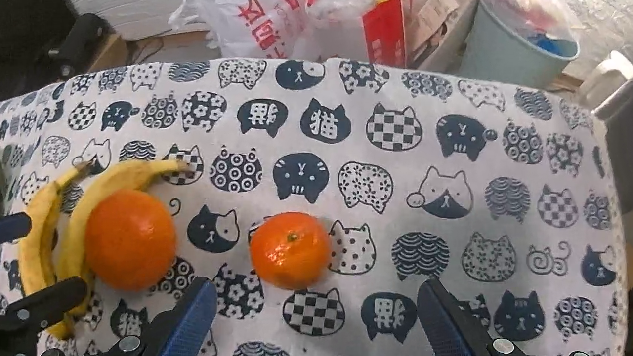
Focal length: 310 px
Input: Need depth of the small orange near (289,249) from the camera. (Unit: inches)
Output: approximately 6.4 in
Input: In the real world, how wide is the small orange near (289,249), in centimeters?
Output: approximately 4.6 cm
